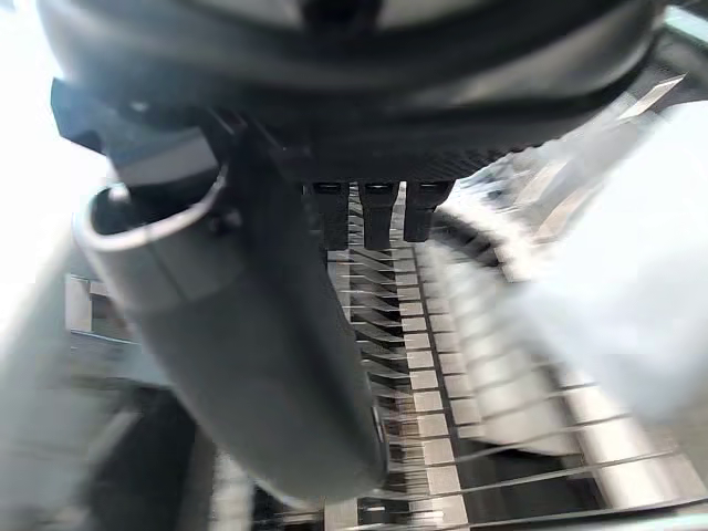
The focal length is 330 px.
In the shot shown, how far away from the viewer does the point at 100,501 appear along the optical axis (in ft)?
0.652

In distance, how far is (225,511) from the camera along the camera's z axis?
0.225m

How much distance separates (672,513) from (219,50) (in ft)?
1.013

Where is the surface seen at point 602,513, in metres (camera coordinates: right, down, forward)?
(0.156, 0.157, 0.213)

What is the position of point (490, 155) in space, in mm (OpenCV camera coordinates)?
(28, -25, 72)

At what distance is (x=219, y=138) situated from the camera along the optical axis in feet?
0.163

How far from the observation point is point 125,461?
0.701 feet

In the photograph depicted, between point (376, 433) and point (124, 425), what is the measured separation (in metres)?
0.227

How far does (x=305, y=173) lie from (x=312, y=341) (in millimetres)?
40

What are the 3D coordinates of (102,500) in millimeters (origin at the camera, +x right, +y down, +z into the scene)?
(-155, 139, 200)

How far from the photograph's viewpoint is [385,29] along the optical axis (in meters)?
0.042

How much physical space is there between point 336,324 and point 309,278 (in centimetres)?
1.2

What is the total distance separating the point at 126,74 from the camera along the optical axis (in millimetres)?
45

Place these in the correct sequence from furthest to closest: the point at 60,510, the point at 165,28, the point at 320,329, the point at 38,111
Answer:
the point at 38,111, the point at 60,510, the point at 320,329, the point at 165,28

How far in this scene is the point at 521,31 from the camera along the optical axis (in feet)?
0.145

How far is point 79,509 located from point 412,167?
0.267m

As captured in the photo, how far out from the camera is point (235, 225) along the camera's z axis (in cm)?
4.9

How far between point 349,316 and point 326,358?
319 millimetres

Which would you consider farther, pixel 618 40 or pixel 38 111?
pixel 38 111

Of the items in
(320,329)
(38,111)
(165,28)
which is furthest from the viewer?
(38,111)

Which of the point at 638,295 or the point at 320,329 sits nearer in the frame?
the point at 320,329

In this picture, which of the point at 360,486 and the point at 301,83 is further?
the point at 360,486

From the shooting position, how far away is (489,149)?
6.3 cm
